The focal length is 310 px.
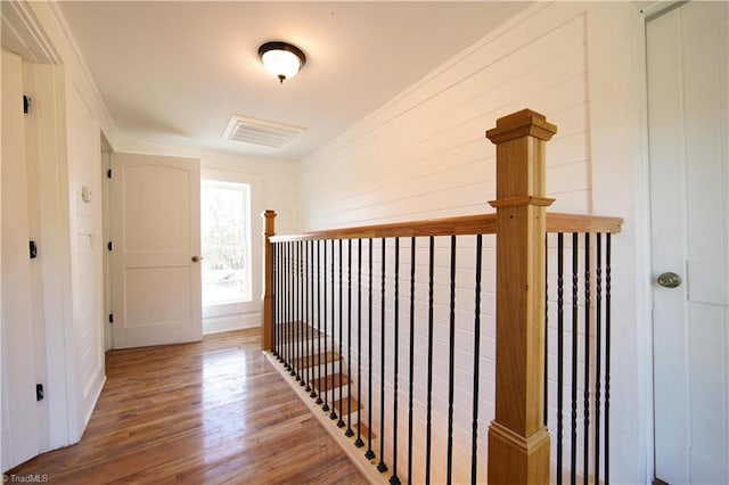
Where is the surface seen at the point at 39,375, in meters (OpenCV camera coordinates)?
(-1.72, 0.70, 1.65)

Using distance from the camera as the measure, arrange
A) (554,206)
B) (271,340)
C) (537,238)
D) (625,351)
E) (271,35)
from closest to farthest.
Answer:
(537,238) < (625,351) < (554,206) < (271,35) < (271,340)

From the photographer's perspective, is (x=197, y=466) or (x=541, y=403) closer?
(x=541, y=403)

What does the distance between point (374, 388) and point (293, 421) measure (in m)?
1.33

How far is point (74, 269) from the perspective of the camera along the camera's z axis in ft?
5.94

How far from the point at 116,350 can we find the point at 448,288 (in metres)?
3.34

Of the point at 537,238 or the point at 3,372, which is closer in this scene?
the point at 537,238

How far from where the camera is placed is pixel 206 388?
7.61ft

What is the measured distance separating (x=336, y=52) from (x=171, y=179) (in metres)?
2.44

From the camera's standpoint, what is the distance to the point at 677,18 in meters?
1.30

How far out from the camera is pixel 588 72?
142 cm

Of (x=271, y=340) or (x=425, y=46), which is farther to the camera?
(x=271, y=340)

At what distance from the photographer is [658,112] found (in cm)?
134

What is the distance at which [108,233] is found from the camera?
3188 mm

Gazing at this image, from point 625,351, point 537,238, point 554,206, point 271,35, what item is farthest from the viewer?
point 271,35

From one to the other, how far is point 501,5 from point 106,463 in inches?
122

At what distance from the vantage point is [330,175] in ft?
12.2

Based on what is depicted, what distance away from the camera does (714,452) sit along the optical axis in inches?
48.1

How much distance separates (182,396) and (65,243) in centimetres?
125

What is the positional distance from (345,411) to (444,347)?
1222 mm

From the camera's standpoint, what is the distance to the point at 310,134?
11.4ft

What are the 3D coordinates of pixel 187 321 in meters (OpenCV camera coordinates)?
(-1.97, 0.88, 3.46)

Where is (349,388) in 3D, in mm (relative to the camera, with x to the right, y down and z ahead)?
(-126, 1202, 2562)
